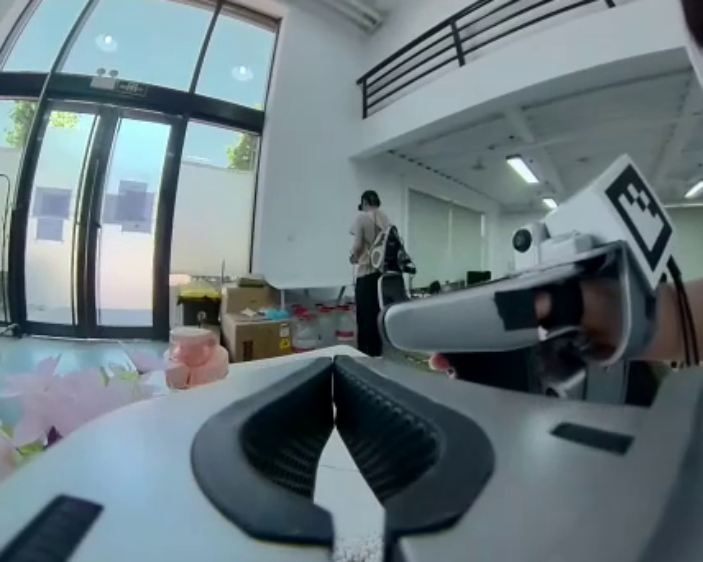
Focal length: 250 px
[INFO] viewer distance to pixel [196, 248]: 2.32 m
[INFO] pixel [480, 183] distance from lens: 4.44 m
[INFO] spatial distance pixel [327, 160] to pixel [321, 163]: 0.11 m
[INFO] closer: pixel [503, 234] or pixel [327, 160]: pixel [327, 160]
[INFO] nearer to lens (pixel [514, 311] / pixel [321, 163]): pixel [514, 311]
[INFO] distance camera to pixel [124, 120]: 1.60 m
